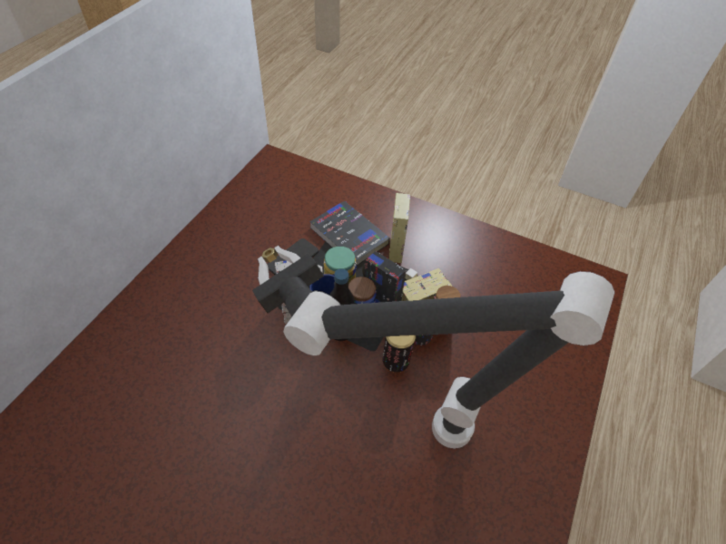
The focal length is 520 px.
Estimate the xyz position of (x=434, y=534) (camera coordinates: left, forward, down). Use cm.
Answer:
(-14.0, 103.0, 51.6)

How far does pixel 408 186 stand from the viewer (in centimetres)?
286.2

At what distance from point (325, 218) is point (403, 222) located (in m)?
0.283

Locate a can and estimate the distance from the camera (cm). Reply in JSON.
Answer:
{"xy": [397, 353], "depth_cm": 117.0}

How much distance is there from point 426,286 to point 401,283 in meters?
0.096

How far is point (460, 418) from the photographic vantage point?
1.029 m

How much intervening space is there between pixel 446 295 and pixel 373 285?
0.173 meters

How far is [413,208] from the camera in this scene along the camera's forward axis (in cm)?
158.9

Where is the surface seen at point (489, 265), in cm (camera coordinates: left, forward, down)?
(-35.3, 146.2, -1.9)

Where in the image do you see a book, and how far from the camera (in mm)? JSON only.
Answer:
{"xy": [349, 231], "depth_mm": 1487}

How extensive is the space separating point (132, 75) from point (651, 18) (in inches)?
80.79

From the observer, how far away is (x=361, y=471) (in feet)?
3.612

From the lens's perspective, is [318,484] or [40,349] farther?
[40,349]

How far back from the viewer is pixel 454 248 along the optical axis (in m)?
1.495

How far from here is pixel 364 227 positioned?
1.500m

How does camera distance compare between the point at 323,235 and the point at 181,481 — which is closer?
the point at 181,481

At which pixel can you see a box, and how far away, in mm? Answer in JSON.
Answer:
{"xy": [385, 277], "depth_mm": 1231}

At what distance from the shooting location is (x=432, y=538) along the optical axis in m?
1.026

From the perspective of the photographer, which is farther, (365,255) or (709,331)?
(709,331)

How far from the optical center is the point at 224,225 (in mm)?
1520
